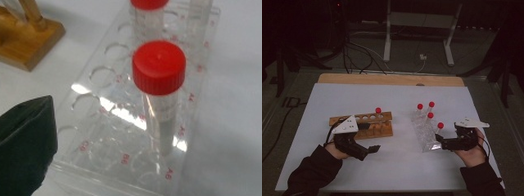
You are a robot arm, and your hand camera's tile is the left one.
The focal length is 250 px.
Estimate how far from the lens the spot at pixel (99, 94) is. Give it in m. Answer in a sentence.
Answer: From where the picture was taken, the spot at pixel (99, 94) is about 0.159 m away.
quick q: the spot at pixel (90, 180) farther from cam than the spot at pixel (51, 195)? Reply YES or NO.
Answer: NO
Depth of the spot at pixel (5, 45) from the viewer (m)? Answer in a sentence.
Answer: From the lens, the spot at pixel (5, 45) is about 0.275 m away.
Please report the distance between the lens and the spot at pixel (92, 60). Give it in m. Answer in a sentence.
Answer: From the look of it, the spot at pixel (92, 60) is 0.174 m from the camera.
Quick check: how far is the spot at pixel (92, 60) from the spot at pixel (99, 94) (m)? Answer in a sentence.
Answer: The vector from the spot at pixel (92, 60) to the spot at pixel (99, 94) has a length of 0.029 m.
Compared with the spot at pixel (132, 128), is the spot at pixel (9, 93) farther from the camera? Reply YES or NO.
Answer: YES
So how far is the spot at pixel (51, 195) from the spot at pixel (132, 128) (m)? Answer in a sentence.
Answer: As the crow flies, the spot at pixel (51, 195) to the spot at pixel (132, 128) is 0.098 m.
